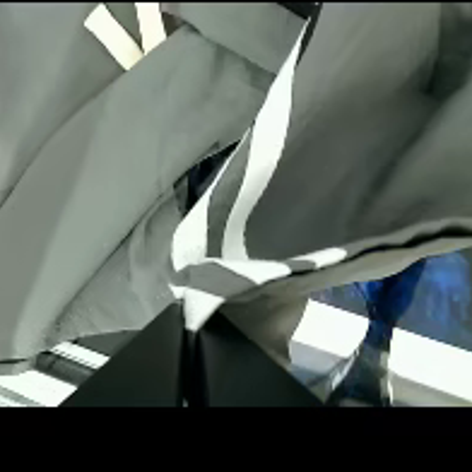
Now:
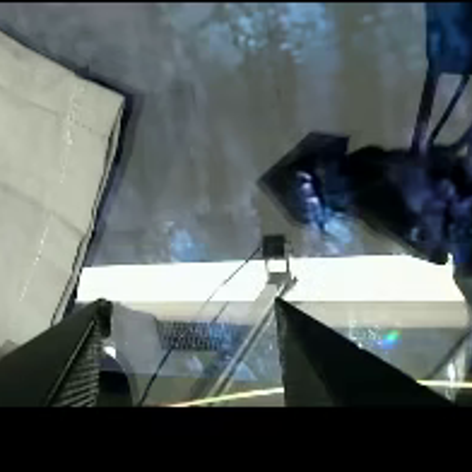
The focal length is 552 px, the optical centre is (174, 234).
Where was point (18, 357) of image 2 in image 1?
on the gripper
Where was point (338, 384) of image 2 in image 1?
on the gripper
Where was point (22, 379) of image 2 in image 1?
on the gripper
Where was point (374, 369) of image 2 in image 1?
on the gripper
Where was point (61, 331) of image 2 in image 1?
on the gripper
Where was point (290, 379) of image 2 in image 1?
on the gripper
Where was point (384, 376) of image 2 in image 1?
on the gripper
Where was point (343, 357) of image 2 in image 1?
on the gripper
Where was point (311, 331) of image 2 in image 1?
on the gripper
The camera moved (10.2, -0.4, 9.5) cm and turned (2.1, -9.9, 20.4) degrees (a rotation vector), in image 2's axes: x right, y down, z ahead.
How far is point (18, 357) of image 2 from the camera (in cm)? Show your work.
Match in image 1: it moves with the camera, so can't triangulate
Depth by eye: about 11.9 cm
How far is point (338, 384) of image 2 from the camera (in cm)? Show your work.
Match in image 1: it moves with the camera, so can't triangulate
Depth by eye: about 11.2 cm
